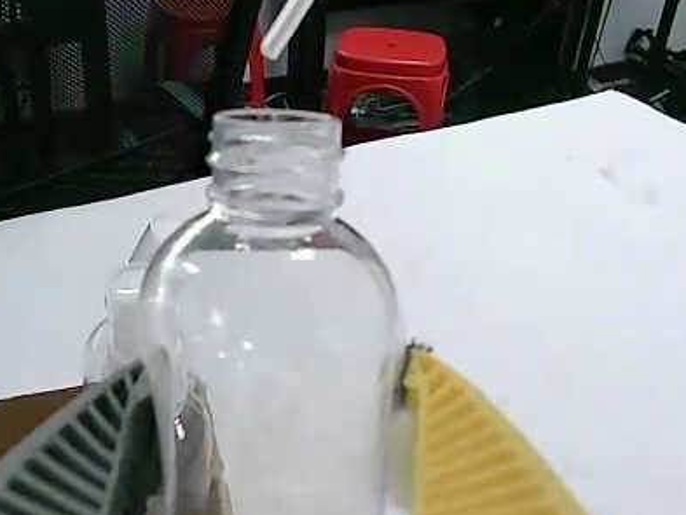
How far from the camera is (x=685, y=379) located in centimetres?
44.4

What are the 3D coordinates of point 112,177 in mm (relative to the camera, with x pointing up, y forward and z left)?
(74, 712, 213)

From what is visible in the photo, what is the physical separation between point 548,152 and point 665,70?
1851 millimetres

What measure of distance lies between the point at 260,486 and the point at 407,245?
15.72 inches

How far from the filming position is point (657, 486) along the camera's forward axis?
38.2 centimetres

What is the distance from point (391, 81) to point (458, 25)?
70.0 cm

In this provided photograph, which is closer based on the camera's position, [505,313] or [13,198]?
[505,313]

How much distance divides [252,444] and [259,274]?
0.96 inches

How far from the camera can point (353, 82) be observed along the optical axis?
5.539 ft

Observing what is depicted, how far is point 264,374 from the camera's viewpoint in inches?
4.39

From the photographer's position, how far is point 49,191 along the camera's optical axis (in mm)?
686

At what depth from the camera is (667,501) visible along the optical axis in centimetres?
37.5

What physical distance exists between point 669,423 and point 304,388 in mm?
349

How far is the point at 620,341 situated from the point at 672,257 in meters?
0.106

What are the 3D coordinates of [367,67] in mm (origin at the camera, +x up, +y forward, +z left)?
(404, 1674, -53)

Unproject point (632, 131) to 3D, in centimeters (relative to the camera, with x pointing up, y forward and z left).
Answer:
(10.5, 68.3, -23.6)

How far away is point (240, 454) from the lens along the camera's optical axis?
115mm

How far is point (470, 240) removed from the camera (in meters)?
0.524

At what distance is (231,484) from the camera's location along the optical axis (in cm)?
11.6
